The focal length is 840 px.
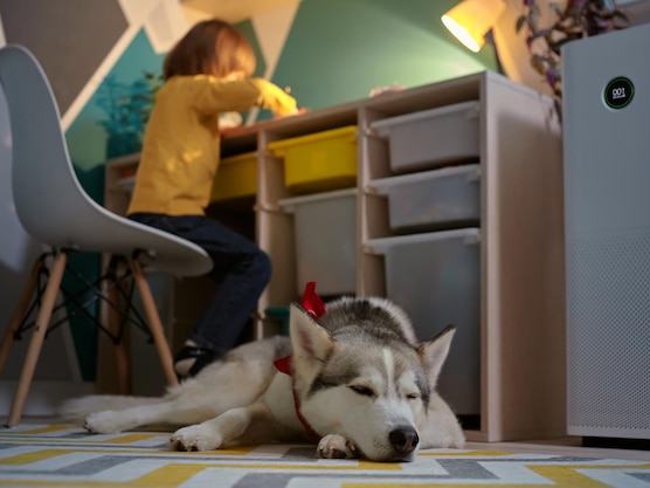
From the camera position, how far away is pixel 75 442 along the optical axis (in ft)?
5.84

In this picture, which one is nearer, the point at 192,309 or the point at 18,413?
the point at 18,413

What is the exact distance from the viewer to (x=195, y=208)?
296 cm

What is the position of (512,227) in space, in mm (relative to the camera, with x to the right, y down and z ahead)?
(540, -47, 2420)

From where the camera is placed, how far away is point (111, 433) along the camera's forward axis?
204 cm

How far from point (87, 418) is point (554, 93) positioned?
5.74 feet

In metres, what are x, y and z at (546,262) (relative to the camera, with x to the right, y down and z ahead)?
(0.66, 0.06, 2.52)

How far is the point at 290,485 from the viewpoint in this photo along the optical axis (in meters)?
1.22

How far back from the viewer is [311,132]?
9.97 ft

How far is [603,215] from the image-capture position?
82.6 inches

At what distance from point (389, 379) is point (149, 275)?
200 cm

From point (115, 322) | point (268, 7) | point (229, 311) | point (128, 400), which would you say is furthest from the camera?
point (268, 7)

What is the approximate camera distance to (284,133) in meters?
3.06

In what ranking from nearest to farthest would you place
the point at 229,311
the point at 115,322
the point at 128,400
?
the point at 128,400, the point at 229,311, the point at 115,322

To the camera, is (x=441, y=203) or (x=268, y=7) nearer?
(x=441, y=203)

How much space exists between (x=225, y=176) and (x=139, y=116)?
0.73 m

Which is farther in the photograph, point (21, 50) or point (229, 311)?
point (229, 311)

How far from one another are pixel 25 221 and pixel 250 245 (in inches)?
28.6

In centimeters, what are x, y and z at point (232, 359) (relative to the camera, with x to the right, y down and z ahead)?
(-24, 30, 223)

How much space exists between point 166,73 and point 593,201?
1.76 m

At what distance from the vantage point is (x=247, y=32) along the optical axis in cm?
415

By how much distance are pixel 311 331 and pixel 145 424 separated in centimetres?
58

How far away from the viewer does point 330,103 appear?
12.4 feet
